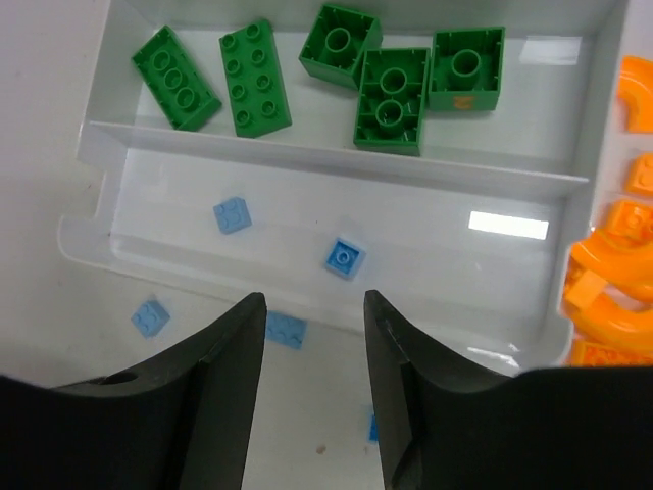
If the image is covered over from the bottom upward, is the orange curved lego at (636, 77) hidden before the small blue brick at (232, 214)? no
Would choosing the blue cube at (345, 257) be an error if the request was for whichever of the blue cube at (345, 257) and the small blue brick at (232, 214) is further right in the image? no
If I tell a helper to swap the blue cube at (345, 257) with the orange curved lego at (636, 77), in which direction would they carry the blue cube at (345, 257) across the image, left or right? right
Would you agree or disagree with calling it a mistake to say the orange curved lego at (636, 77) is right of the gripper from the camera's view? disagree
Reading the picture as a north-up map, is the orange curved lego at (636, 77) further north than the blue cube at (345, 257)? yes
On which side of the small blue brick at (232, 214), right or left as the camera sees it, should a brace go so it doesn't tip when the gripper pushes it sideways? left
